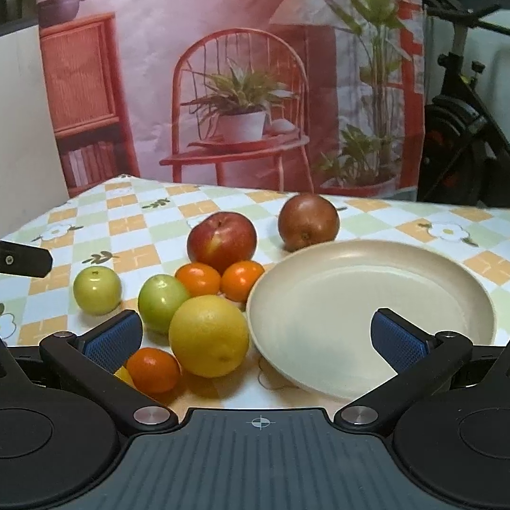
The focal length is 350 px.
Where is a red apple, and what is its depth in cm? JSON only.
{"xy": [221, 242], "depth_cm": 31.9}
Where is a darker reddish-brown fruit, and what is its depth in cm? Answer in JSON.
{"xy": [307, 223], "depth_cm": 35.3}
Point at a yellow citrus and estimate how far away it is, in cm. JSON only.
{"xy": [209, 336], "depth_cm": 21.1}
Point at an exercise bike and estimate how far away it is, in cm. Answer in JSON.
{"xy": [492, 133], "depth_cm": 100.2}
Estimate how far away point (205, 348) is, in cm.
20.9
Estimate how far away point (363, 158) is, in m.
1.168
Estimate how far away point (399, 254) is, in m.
0.323
